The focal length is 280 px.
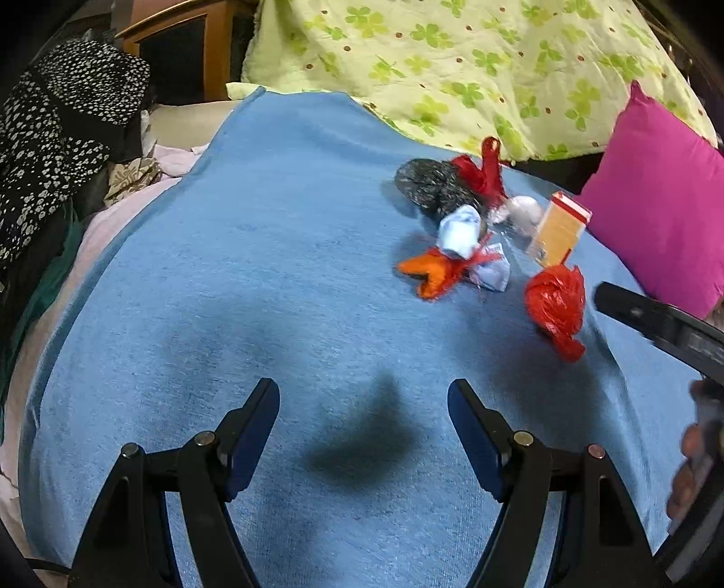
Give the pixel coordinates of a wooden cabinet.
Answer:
[181,45]

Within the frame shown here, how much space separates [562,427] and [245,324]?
0.237 m

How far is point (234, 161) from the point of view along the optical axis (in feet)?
1.163

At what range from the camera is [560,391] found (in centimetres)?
16.6

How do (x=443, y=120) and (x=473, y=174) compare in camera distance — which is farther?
(x=443, y=120)

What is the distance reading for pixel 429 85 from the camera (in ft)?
1.939

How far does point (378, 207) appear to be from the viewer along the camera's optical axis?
295 mm

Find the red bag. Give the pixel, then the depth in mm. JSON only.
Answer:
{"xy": [557, 305], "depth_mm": 173}

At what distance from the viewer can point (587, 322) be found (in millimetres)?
213

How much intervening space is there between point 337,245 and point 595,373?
26.5 centimetres

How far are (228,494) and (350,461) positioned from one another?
0.274 feet

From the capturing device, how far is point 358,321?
0.629 feet

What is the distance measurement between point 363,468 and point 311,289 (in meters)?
0.130

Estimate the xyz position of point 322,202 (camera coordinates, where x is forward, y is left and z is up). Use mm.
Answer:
(289, 43, 119)

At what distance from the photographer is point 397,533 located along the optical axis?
107 mm

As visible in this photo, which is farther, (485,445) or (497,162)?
(497,162)

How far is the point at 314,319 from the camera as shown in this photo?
188 millimetres

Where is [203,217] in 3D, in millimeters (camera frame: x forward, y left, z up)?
(254, 171, 101)

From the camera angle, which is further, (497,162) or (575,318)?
(497,162)
